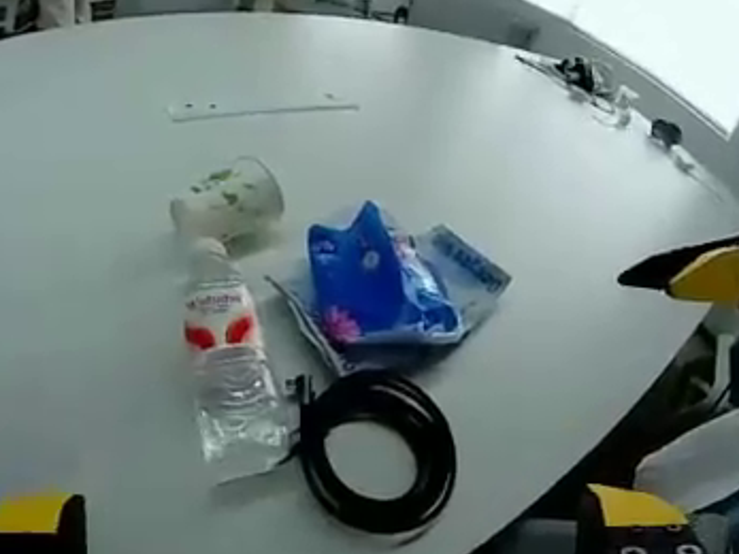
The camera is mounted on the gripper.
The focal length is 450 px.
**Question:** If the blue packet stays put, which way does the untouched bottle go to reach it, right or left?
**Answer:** Right

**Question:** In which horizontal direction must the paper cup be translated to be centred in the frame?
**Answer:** Right

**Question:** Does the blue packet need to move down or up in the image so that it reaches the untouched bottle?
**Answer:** Down

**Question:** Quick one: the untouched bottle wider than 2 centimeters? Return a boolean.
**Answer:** True

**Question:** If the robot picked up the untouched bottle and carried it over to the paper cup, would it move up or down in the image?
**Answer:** Up

